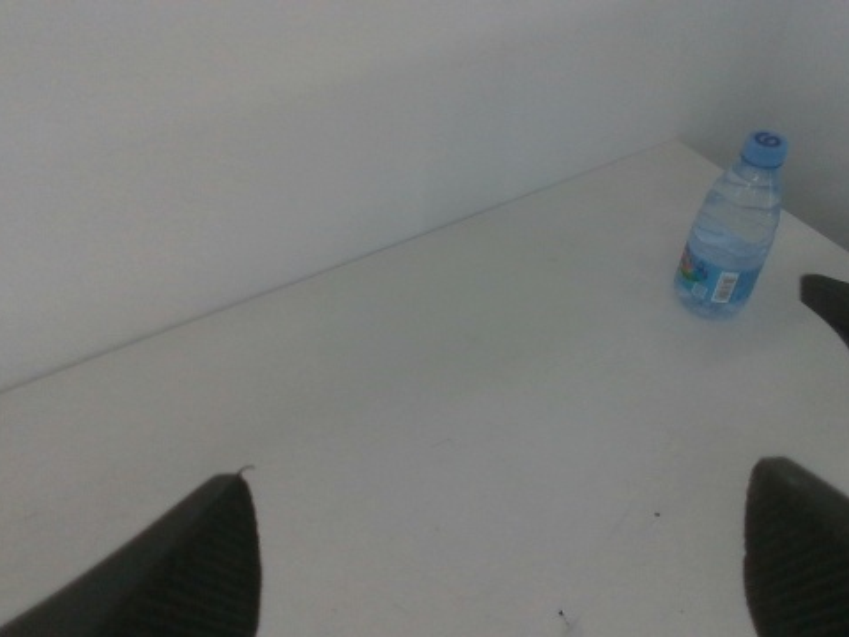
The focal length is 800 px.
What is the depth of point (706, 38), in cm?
83.8
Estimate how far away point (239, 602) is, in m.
0.109
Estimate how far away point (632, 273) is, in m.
0.747
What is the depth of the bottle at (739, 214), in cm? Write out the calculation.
Physical size ≈ 16.2 cm
Edges: (699, 315), (772, 133)
Apparent size = √((772 - 699)² + (315 - 133)²) = 196 px
Distance = focal length × physical size / apparent size = 800 × 16.2 / 196 = 66.1 cm
